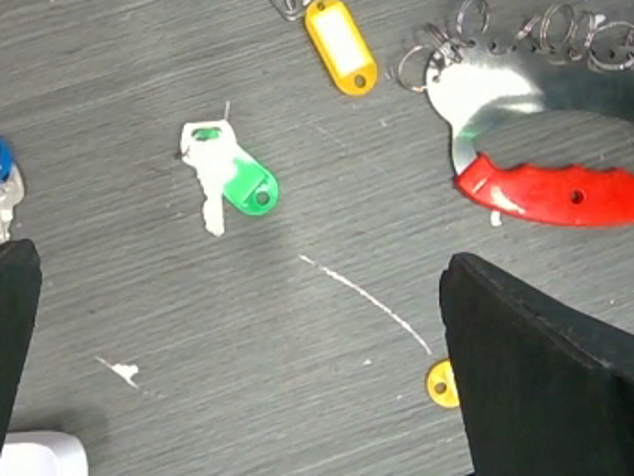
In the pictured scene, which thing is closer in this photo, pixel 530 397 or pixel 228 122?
pixel 530 397

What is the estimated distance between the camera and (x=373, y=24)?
33.6cm

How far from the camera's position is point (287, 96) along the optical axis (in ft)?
1.09

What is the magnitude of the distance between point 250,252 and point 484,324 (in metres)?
0.22

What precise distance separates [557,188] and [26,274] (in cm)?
27.9

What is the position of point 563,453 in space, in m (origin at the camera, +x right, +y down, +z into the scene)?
(0.031, 0.027, 0.098)

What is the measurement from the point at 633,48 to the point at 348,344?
20.0 centimetres

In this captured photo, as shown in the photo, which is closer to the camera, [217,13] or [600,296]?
[217,13]

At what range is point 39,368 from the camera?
0.32 m

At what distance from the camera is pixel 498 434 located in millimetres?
122

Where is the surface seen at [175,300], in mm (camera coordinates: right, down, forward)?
(-66, 29, 332)

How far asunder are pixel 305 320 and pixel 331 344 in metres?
0.02

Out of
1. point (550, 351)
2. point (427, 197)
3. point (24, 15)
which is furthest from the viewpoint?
point (427, 197)

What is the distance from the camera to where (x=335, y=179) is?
339mm

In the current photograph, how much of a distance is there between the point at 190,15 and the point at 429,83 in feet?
0.38

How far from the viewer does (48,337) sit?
32.3 cm

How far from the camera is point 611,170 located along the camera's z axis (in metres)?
0.36

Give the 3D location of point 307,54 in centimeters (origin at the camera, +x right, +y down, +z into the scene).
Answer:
(-0.4, -8.6, 33.2)

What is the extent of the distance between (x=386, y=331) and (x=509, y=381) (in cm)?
23.5

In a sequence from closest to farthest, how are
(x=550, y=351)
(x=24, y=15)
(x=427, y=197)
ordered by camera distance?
(x=550, y=351)
(x=24, y=15)
(x=427, y=197)

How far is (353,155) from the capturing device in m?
0.34

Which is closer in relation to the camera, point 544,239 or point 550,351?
point 550,351

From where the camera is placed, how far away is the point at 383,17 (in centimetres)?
33.6
